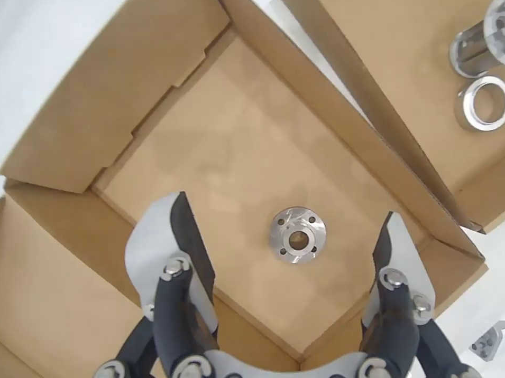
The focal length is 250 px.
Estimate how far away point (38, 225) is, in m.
0.18
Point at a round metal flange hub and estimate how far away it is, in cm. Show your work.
Position in the image: (296, 229)
Edges: (269, 235), (326, 235)
Size in the image = 326 - 269 = 57 px
Physical size ≈ 5.5 cm
Depth = focal length × physical size / size in the image = 250 × 5.5 / 57 = 24.1 cm
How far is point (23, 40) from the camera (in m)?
0.25
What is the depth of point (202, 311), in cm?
8.9
